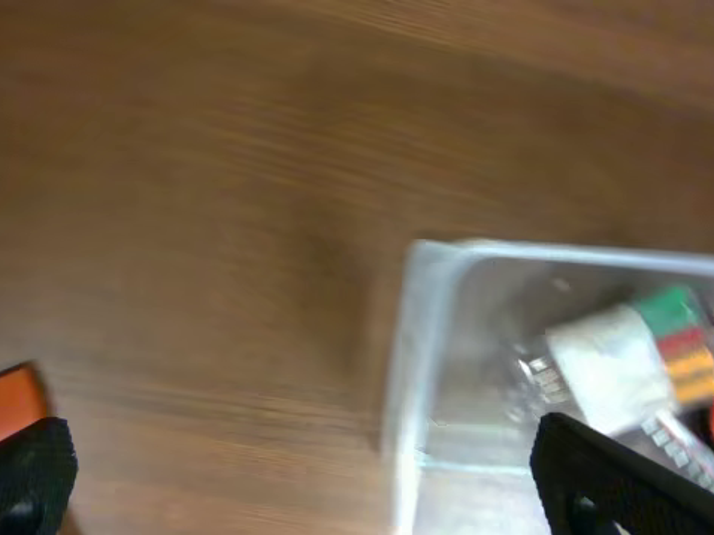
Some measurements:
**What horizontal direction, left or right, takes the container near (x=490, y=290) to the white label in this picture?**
right

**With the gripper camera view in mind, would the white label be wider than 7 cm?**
no

